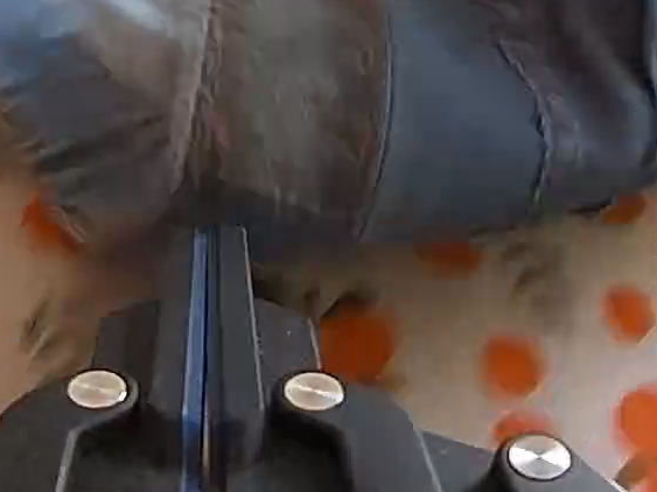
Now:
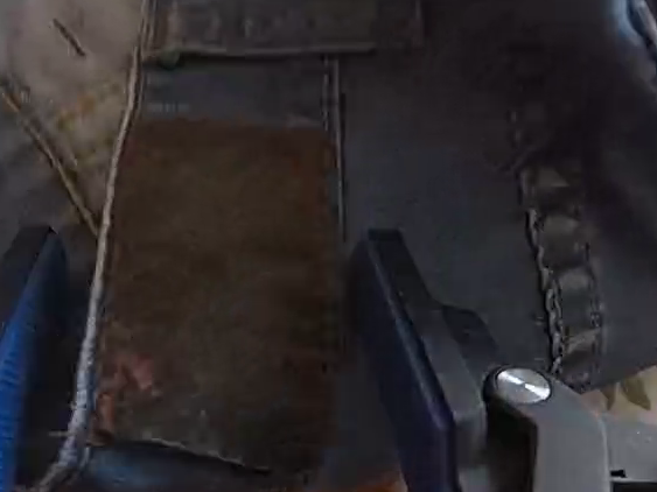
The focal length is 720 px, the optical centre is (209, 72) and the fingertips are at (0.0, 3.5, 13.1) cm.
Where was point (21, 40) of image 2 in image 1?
[138, 74]
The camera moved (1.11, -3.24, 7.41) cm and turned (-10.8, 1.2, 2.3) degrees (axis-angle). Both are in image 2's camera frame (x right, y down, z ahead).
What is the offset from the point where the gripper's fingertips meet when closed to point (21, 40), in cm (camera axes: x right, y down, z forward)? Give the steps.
In image 1: (138, 74)
Lens distortion: small
Without the rotation = (138, 74) rotated by (10.8, -1.2, -2.3) degrees = (119, -60)
Parallax in y = -60 - 40 = -100 px
Pixels from centre = -60 - 72 = -132 px
Depth = (focal length * move down - pixels from centre * move ahead) / parallax = (720 * (-3.24) - (-132) * 7.41) / (-100) = (-2332.8 - (-978.12)) / (-100) = -1354.68 / (-100) = 13.5 cm
Right of the camera = (x - centre x) * depth / focal length = (21 - 209) * 13.5 / 720 = -3.5 cm
Down from the camera = (y - centre y) * depth / focal length = (40 - 72) * 13.5 / 720 = -0.6 cm
From the fingertips = (right, down, depth) - fingertips = (-3.5, -0.6, 13.5) - (0.0, 3.5, 13.1) = (-3.5, -4.1, 0.4) cm
Would the fingertips close on that exact spot? no
